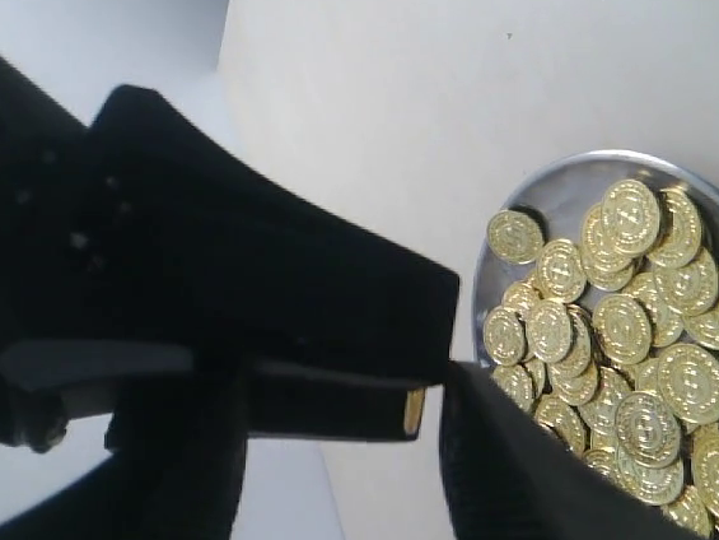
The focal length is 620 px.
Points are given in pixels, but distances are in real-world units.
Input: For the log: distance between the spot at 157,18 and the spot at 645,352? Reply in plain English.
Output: A string stretched from the spot at 157,18 to the spot at 645,352 would measure 94.4 cm.
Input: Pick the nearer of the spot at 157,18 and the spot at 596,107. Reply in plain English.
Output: Of the spot at 596,107 and the spot at 157,18, the one nearer the lens is the spot at 596,107.
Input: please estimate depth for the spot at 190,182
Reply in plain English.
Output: The camera is separated from the spot at 190,182 by 10.5 cm.
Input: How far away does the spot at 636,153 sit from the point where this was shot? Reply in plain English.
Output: The z-distance from the camera to the spot at 636,153 is 28.1 cm.
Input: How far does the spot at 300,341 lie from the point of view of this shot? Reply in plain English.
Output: Measured from the camera, the spot at 300,341 is 10.7 cm away.
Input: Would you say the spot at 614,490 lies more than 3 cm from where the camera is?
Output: Yes
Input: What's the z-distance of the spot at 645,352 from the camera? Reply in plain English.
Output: The camera sees the spot at 645,352 at a depth of 30.1 cm.
